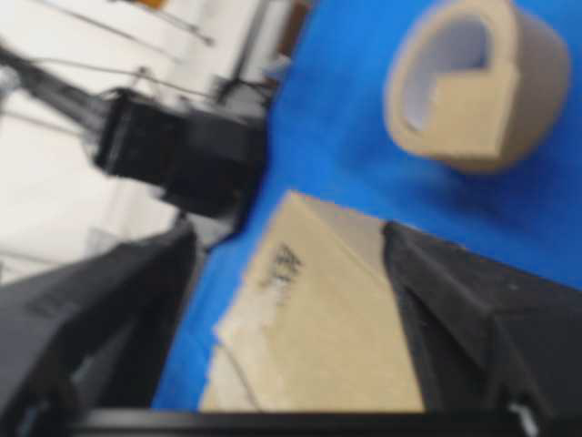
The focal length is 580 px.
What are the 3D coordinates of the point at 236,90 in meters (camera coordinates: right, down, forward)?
(-0.056, -0.160, 0.746)

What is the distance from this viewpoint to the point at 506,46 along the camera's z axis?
284 millimetres

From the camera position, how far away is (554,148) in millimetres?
307

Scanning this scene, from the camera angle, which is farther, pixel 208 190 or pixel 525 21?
pixel 208 190

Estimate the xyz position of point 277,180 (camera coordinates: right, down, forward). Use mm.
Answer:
(-2, -35, 589)

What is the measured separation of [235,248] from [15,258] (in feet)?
8.65

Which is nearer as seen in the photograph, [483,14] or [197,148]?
[483,14]

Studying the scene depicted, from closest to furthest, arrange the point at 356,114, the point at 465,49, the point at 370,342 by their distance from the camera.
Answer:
the point at 370,342
the point at 465,49
the point at 356,114

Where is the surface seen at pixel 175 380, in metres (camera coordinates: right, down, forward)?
(-0.122, 0.191, 0.670)

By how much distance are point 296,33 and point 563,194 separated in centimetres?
43.1

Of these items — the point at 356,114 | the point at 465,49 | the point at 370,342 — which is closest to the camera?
the point at 370,342

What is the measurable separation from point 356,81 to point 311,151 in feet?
0.26

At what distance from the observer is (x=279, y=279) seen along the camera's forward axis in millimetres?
302

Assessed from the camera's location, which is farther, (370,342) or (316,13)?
(316,13)

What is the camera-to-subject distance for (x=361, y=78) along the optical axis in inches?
19.60

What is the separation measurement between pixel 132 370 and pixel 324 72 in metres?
0.48

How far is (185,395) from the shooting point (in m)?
0.63

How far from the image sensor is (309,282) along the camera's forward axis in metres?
0.28

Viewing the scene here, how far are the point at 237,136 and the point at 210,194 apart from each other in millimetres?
70

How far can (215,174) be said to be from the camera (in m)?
0.62

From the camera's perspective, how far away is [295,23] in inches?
25.66

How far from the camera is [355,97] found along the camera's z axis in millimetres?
499

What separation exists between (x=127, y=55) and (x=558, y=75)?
2.89 metres
